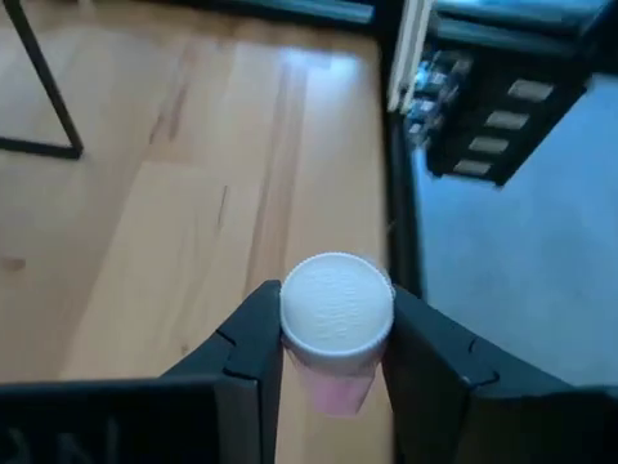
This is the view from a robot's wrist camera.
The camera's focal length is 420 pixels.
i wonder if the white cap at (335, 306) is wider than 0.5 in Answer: yes
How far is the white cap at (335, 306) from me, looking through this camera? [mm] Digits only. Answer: 94
